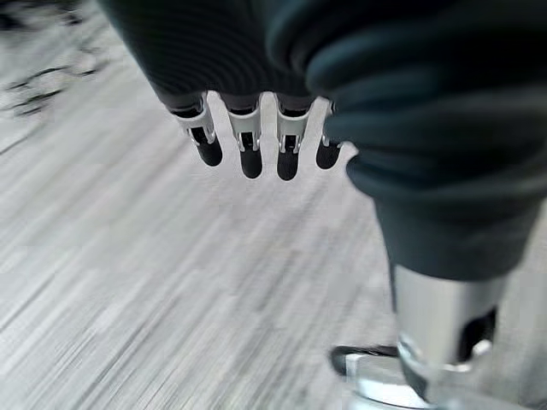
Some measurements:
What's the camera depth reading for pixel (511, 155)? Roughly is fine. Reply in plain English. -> I'd say 5 cm.
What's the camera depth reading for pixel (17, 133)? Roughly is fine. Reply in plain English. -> I'd say 83 cm.
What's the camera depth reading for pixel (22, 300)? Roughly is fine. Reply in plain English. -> I'd say 59 cm.
